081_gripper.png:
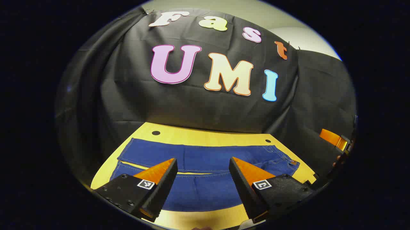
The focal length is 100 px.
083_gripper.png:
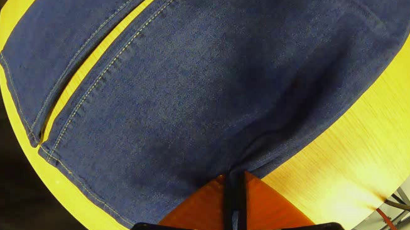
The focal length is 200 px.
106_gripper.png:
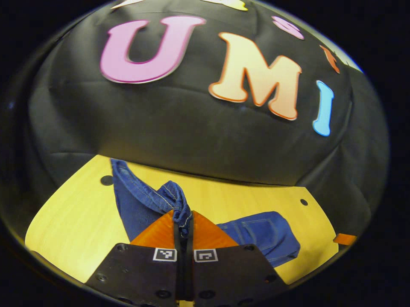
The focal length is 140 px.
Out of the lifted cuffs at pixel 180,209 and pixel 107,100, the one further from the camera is pixel 107,100.
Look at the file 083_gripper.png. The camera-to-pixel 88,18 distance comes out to 0.170 m.
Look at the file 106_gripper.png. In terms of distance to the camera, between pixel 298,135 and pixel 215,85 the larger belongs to pixel 298,135.
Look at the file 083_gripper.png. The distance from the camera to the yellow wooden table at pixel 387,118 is 0.125 m.
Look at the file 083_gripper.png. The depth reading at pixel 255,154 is 0.146 m.
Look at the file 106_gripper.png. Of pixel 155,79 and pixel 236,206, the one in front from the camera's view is pixel 155,79.
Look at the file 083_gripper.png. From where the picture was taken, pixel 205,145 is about 0.152 m away.
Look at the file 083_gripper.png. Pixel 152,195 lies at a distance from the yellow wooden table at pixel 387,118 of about 0.224 m.
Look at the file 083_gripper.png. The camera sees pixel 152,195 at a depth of 0.162 m.
